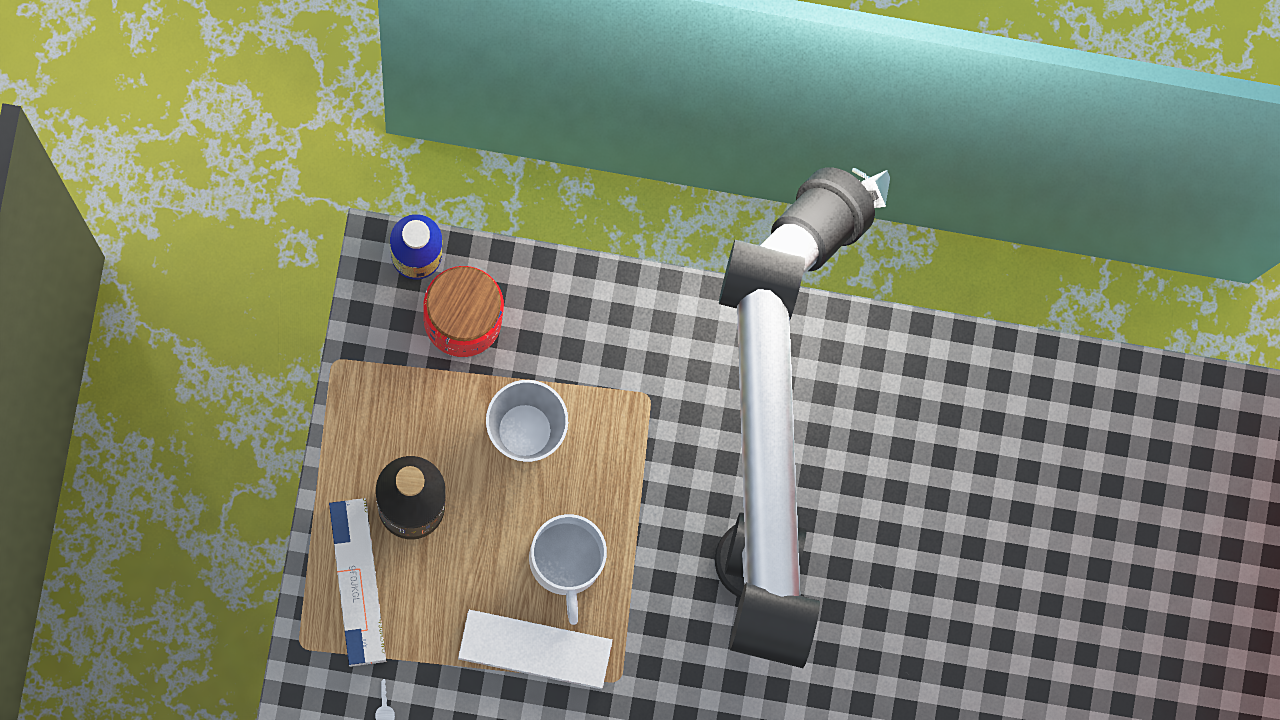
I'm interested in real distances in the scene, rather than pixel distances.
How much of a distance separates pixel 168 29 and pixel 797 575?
1.724 meters

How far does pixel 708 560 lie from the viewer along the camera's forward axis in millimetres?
4124

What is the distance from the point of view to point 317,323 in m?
4.947

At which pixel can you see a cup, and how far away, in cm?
(527, 420), 412.8 cm

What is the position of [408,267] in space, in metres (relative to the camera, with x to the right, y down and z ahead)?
(-0.260, -0.104, 4.066)

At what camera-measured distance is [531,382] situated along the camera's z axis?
13.238ft

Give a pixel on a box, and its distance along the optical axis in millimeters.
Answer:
[357, 582], 4058 millimeters

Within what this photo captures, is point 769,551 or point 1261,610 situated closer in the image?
point 769,551

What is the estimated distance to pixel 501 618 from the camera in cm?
406.8

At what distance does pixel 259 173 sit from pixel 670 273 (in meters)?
0.992

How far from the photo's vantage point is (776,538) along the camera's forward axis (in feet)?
11.879

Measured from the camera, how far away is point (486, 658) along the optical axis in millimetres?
4061

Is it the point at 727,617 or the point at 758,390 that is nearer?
the point at 758,390

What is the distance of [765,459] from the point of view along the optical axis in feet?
11.985

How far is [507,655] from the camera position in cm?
406.3

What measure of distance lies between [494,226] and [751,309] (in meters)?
1.304

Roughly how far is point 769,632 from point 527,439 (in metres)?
0.629

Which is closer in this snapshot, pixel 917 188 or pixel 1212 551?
pixel 1212 551

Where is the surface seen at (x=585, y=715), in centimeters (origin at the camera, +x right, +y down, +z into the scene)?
(-6.2, 40.2, 409.3)
